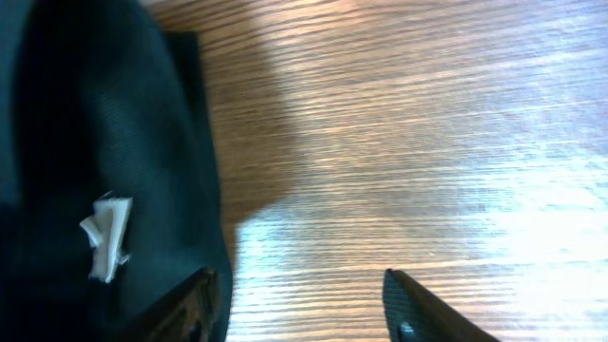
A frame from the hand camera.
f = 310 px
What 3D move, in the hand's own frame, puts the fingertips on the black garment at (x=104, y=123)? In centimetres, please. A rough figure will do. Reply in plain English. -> In the end effector's own frame, reaching the black garment at (x=104, y=123) takes a move of 9 cm to the left, 3 cm up and 6 cm forward.
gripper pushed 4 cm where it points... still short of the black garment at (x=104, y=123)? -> Yes
